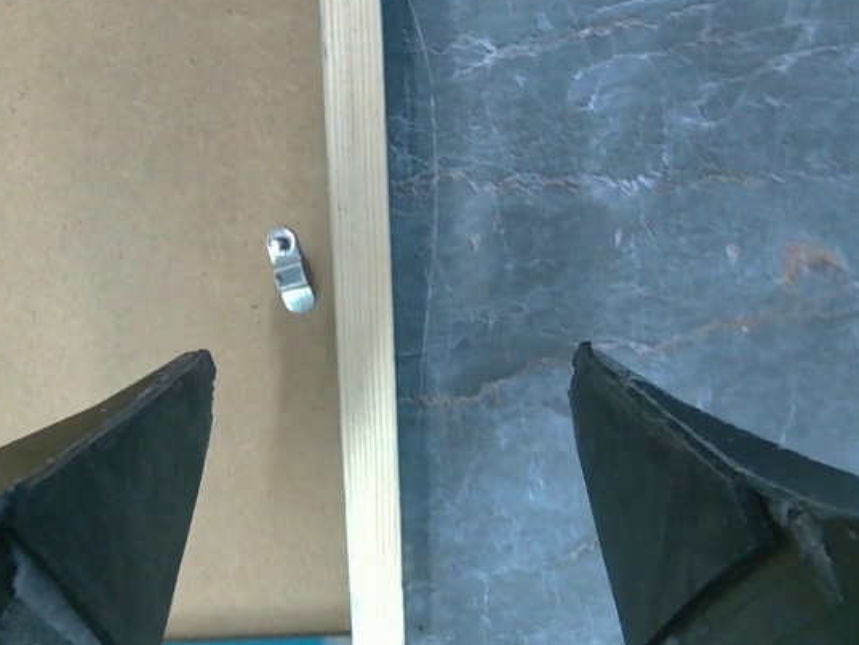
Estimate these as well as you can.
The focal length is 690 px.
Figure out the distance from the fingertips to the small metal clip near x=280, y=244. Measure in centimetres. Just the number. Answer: 5.6
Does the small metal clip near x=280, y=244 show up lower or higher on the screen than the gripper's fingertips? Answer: higher
